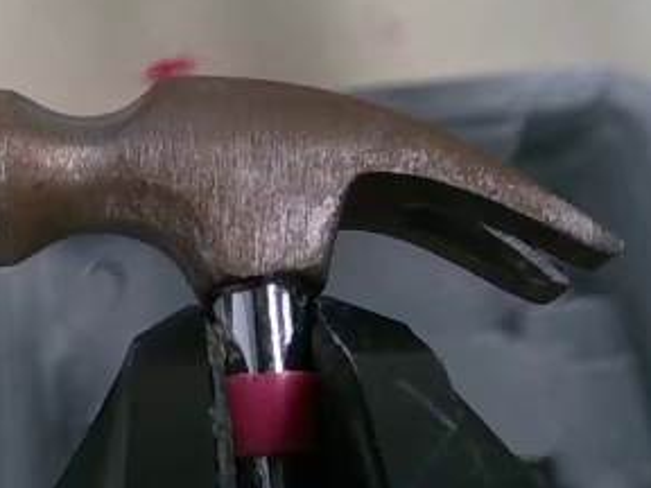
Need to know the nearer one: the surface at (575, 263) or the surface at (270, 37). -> The surface at (575, 263).
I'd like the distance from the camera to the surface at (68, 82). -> 0.161 m.
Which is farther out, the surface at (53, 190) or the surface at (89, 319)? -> The surface at (89, 319).
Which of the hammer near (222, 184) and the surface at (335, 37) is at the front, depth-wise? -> The hammer near (222, 184).
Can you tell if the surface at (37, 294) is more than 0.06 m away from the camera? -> Yes.
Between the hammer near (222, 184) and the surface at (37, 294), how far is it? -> 0.058 m.
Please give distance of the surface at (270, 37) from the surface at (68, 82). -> 0.039 m.
